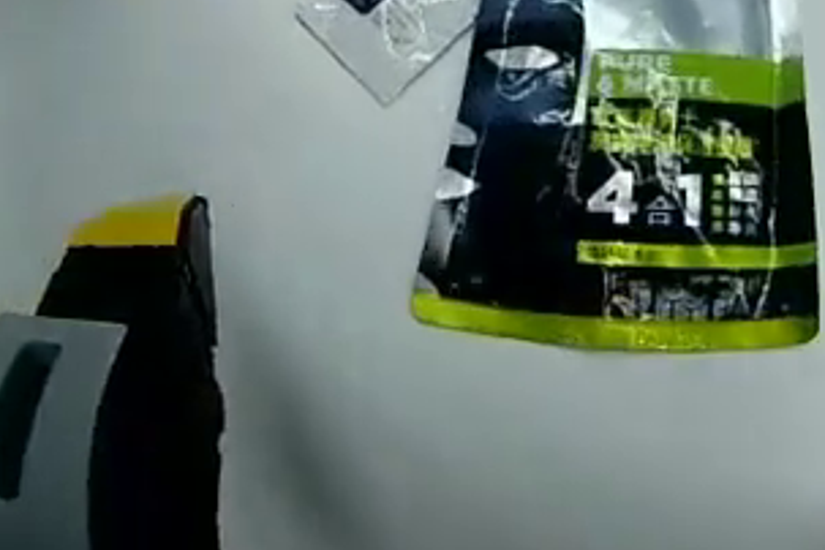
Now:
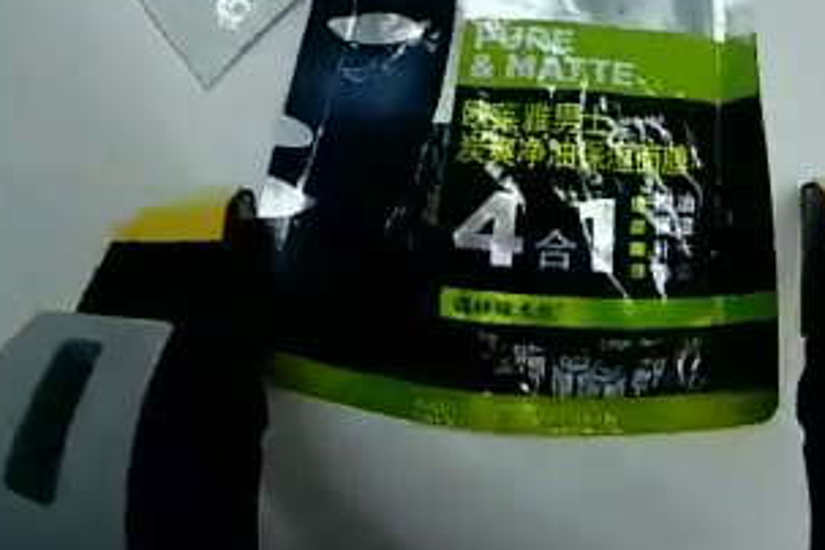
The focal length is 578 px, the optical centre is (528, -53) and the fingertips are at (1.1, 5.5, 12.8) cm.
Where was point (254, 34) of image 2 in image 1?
[424, 64]
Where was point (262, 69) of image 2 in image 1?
[434, 90]
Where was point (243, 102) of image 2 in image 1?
[420, 115]
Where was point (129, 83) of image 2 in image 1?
[313, 104]
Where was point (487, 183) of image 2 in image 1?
[611, 166]
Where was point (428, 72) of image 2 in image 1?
[565, 88]
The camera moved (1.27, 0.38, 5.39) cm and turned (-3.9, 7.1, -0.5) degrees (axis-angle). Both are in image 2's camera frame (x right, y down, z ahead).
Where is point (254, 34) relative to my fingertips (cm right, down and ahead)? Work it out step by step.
Match in image 1: (424, 64)
Lens distortion: too large to triangulate
Depth ≈ 14.8 cm
Right of the camera ≈ -7.7 cm
Down from the camera ≈ 2.4 cm
Offset = (right, down, depth) - fingertips = (-7.7, 2.4, 14.8) - (1.1, 5.5, 12.8) = (-8.8, -3.1, 2.0) cm
Between the fingers? no
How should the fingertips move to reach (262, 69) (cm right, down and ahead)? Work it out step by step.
Match in image 1: (434, 90)
Lens distortion: too large to triangulate
Depth ≈ 14.1 cm
Right of the camera ≈ -7.1 cm
Down from the camera ≈ 3.3 cm
Offset = (right, down, depth) - fingertips = (-7.1, 3.3, 14.1) - (1.1, 5.5, 12.8) = (-8.2, -2.2, 1.3) cm
Between the fingers? no
